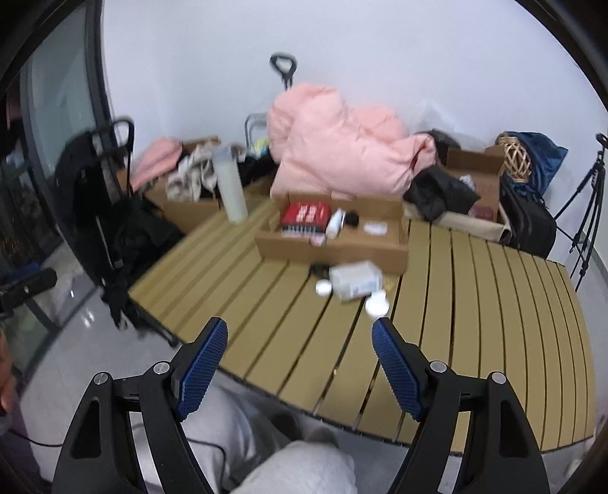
closest to cam between the spot at [171, 163] and the spot at [268, 247]?
I'd say the spot at [268, 247].
what depth is the spot at [159, 177] at
Maybe 118.0 cm.
From the camera's point of view, is the spot at [135, 166] more than 60 cm away? True or false?
True.
Work out how far the spot at [119, 191] is from the camera's viewpoint.
Around 120.8 cm.
Could you check if the spot at [242, 166] is closer to the camera than 60 cm? True or false?
False.
Camera-to-spot at [468, 167] range?
The spot at [468, 167] sits about 55.6 cm away.
